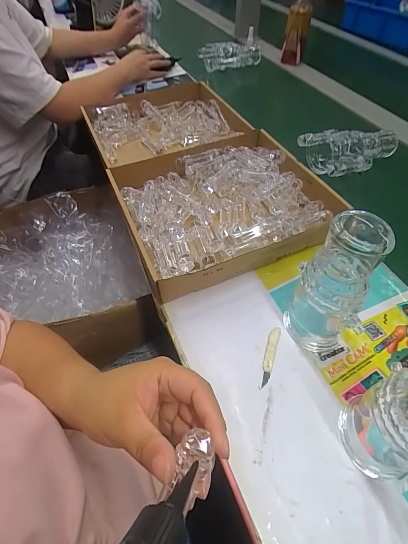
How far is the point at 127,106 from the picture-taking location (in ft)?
2.310

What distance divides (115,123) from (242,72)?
1.761 ft

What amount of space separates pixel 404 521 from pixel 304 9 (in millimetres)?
1205

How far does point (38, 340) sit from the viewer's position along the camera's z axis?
334 millimetres

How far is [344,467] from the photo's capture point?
306 millimetres

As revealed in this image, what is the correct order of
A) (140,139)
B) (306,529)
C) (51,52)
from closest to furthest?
(306,529) < (140,139) < (51,52)

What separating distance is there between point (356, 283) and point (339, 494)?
20.6 centimetres

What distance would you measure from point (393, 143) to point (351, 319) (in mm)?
504

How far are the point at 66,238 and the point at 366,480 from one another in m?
0.686

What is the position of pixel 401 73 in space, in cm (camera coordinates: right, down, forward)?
(68.3, -68.6, 104.0)

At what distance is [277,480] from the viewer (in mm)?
299

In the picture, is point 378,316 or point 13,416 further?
point 378,316

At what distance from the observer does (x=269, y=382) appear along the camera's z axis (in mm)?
357

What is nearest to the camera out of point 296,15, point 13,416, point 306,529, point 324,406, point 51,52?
point 13,416

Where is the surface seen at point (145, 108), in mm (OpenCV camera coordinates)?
(-139, -386, 709)

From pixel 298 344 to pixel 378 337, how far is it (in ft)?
0.341

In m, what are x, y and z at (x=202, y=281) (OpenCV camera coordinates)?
(-0.002, 0.013, 0.417)

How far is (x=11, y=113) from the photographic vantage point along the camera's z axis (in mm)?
700

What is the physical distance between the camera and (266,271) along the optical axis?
45.6 centimetres

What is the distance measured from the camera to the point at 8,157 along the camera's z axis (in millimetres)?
802

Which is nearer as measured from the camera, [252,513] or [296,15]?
[252,513]

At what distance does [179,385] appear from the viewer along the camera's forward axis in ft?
0.684

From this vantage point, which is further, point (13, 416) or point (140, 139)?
point (140, 139)
